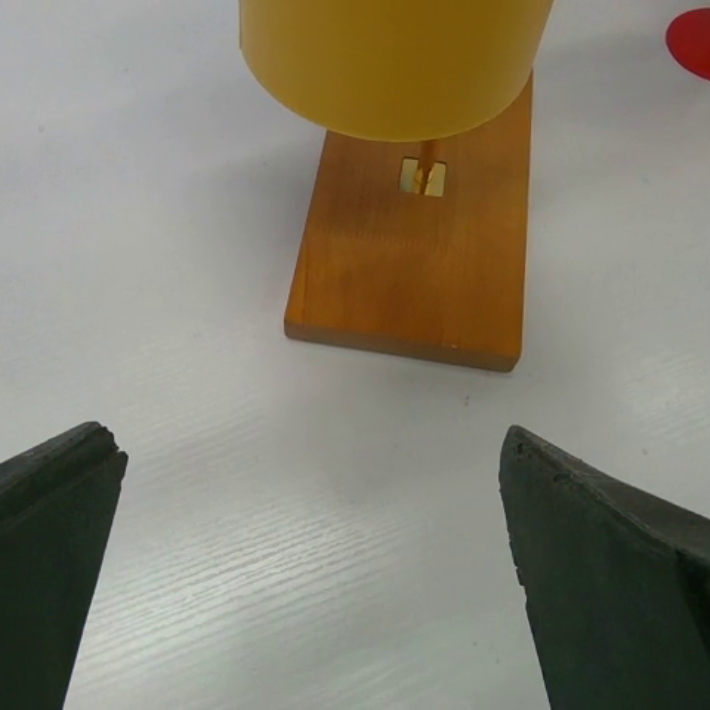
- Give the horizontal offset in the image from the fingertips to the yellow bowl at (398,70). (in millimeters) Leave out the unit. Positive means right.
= +21
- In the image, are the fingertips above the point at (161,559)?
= yes
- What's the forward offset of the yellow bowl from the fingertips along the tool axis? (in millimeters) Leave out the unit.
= 73
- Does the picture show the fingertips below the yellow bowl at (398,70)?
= yes
